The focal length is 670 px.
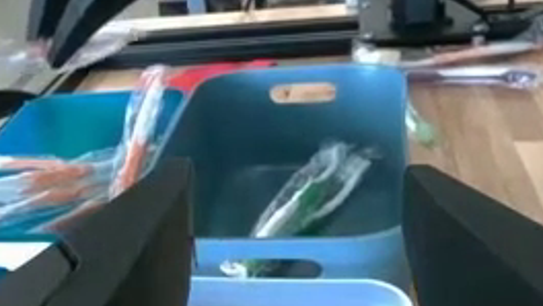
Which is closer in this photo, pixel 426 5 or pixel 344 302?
pixel 344 302

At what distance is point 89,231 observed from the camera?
0.260 feet

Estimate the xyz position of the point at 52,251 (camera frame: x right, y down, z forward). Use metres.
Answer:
(-0.024, 0.011, 0.074)

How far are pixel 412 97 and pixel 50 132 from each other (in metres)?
0.306

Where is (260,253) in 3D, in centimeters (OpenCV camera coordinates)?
(-0.5, 4.4, 30.2)

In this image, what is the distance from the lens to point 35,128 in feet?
1.617

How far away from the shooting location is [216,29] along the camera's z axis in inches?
30.57

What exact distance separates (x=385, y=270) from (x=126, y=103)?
0.247m

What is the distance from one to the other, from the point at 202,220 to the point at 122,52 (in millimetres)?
360

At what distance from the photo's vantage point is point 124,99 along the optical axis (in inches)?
19.23

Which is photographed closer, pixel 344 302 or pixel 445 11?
pixel 344 302

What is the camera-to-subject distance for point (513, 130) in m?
0.519

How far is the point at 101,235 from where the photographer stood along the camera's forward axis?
0.079 m

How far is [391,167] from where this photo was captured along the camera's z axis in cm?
47.0

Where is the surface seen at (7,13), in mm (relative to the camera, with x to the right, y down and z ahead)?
(-1703, -899, 4141)

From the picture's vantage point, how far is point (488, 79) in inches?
23.52

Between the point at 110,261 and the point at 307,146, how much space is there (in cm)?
43.4

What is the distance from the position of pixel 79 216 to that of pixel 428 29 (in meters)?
0.413

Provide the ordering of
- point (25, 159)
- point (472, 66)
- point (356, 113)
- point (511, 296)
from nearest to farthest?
point (511, 296) < point (25, 159) < point (356, 113) < point (472, 66)

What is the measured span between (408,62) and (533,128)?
158mm

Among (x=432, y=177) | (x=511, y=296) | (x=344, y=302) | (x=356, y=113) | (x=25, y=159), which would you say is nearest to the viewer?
(x=511, y=296)

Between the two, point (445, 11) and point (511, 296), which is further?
point (445, 11)

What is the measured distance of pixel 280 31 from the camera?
2.479ft
